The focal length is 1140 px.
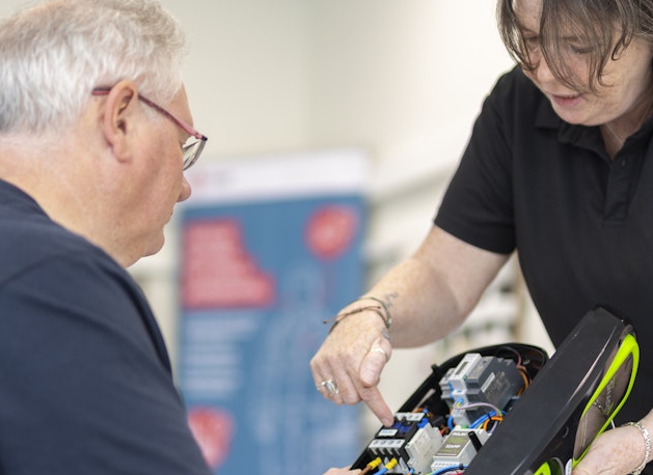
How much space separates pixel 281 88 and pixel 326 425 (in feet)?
6.78

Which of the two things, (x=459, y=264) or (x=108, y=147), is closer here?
(x=108, y=147)

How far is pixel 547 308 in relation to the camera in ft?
5.67

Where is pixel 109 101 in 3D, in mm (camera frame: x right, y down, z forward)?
(-225, -142, 1200)

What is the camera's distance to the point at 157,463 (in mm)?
934

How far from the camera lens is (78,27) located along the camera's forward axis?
4.00 feet

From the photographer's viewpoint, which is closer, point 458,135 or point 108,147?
point 108,147

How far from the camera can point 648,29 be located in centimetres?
153

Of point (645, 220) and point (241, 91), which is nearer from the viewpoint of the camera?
point (645, 220)

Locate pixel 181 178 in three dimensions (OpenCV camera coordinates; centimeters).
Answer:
(-17, -7, 134)

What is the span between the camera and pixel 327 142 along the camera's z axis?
19.2ft

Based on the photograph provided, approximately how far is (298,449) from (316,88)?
2.10 m

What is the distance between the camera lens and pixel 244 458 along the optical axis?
16.3 feet

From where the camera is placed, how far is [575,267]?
5.42 ft

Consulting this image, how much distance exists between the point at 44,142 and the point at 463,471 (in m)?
0.56

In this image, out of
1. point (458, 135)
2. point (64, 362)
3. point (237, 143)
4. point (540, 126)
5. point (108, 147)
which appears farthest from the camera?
point (237, 143)

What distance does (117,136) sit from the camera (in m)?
1.21

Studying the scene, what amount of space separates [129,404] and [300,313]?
4.05 meters

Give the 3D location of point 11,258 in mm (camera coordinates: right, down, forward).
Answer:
(-272, 19, 994)

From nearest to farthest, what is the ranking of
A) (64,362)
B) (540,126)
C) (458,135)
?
(64,362) → (540,126) → (458,135)

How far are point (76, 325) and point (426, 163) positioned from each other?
12.8 ft

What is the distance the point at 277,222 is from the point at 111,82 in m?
3.92

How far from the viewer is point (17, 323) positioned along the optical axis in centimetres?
96
